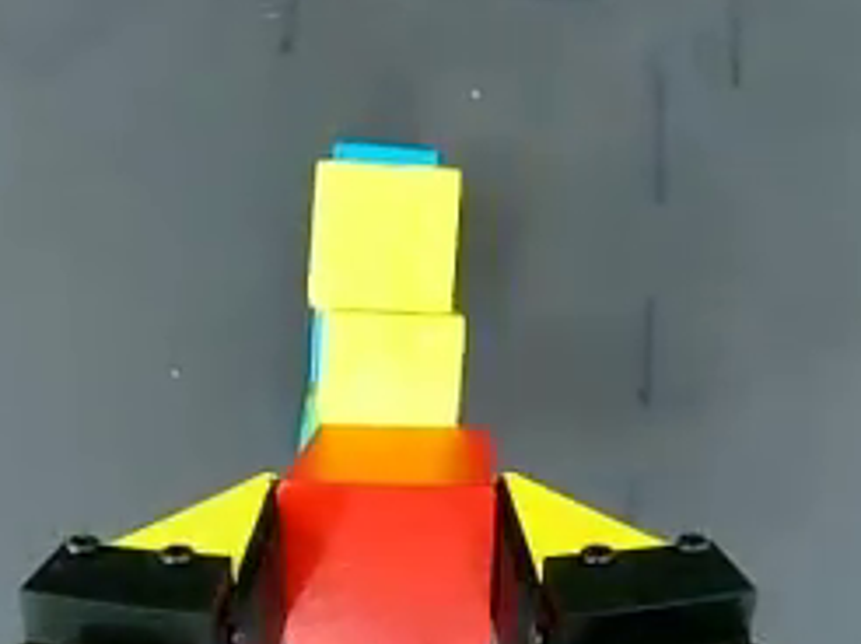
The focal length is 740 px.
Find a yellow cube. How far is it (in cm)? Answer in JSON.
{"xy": [386, 222], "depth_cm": 15.3}
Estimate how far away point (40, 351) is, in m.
0.23
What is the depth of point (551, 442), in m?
0.25
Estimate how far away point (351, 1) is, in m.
0.24
